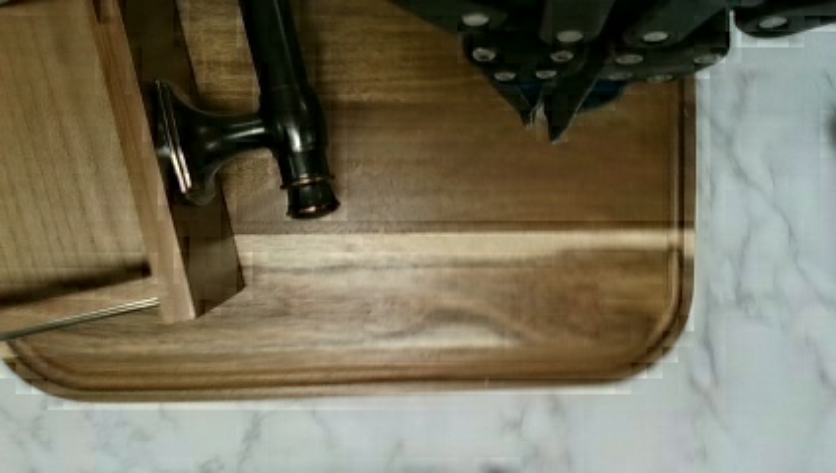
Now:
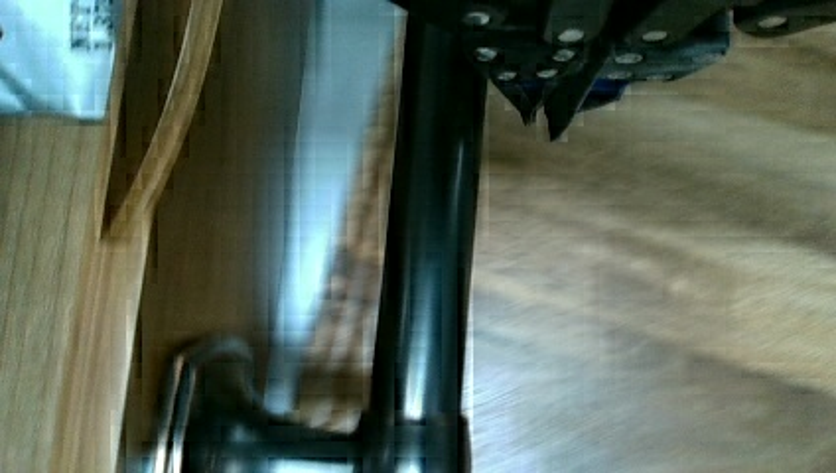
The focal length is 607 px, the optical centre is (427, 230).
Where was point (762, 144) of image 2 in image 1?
out of view
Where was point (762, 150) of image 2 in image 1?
out of view
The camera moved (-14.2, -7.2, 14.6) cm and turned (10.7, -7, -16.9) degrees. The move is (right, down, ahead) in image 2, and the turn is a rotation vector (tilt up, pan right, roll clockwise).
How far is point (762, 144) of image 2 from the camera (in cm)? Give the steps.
Same point in image 1: out of view, so can't triangulate
Depth: about 21.5 cm
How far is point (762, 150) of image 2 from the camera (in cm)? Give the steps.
Same point in image 1: out of view, so can't triangulate
Depth: about 21.5 cm
